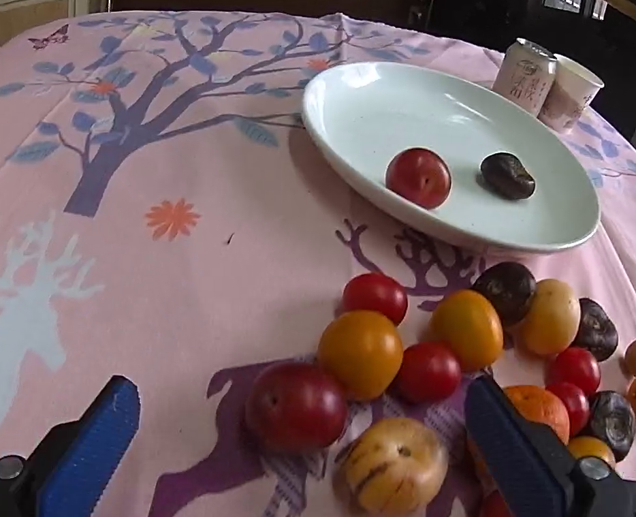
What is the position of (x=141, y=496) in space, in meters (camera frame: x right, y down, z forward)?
(-0.069, 0.094, 0.136)

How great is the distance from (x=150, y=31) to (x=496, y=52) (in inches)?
21.45

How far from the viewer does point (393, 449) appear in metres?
0.141

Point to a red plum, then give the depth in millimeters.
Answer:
(295, 406), 144 millimeters

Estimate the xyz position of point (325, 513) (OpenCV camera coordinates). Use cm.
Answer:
(0.4, 10.3, 14.7)

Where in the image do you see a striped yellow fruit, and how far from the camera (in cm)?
(391, 466), 13.7 cm

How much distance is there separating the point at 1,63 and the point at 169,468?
49.1 cm

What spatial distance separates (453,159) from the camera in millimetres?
332

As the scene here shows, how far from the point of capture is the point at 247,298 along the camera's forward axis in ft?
0.686

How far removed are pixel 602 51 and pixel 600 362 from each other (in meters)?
1.345

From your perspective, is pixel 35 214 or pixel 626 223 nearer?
pixel 35 214

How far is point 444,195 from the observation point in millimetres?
251

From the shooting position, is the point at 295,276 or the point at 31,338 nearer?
the point at 31,338

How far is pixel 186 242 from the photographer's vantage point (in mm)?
226

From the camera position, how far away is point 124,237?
220 millimetres

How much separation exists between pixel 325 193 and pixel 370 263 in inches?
2.40

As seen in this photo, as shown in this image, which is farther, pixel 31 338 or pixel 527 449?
pixel 31 338

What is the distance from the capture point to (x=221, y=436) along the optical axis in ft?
0.530

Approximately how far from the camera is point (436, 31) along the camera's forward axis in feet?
3.293
